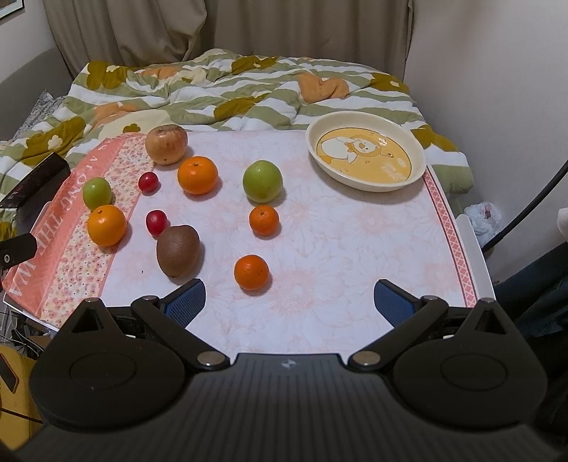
Distance of the spot at (x=370, y=17) relative to the spot at (x=457, y=24)? (in inches) A rough figure will do. Digits only.

23

is the spot at (x=457, y=24) closer than 50 in to the camera

Yep

Is the distance from the camera to the spot at (x=288, y=152) smaller than the distance from the camera to the spot at (x=370, y=17)?

Yep

How far is the spot at (x=290, y=113) from me, looking through this camera? (in inches) A rough figure will do. Digits only.

32

Who's closer to the camera, the spot at (x=327, y=29) or the spot at (x=409, y=266)?

spot at (x=409, y=266)

How far is the spot at (x=409, y=266) to the spot at (x=327, y=29)? (in inches) A rough figure will do. Digits only.

56

Range to the spot at (x=142, y=53)? (in inches) A rough figure will do. Digits only.

43

Please give distance of the spot at (x=142, y=53) from the spot at (x=288, y=152). (in inches) A rough figure will do. Digits only.

53

